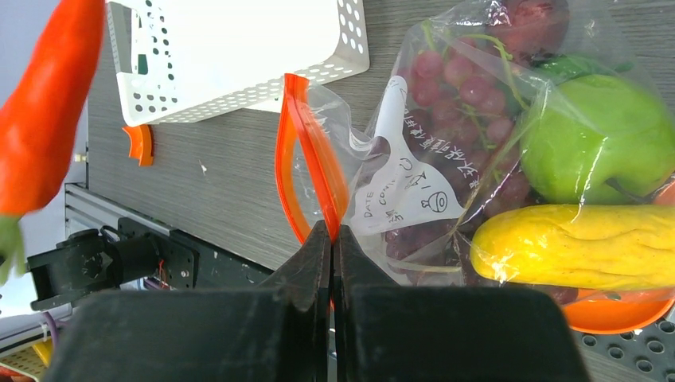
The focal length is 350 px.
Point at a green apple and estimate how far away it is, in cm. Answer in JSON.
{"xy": [592, 143], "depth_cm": 19.0}
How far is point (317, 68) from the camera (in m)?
0.282
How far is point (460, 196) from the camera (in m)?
0.235
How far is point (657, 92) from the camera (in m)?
0.224
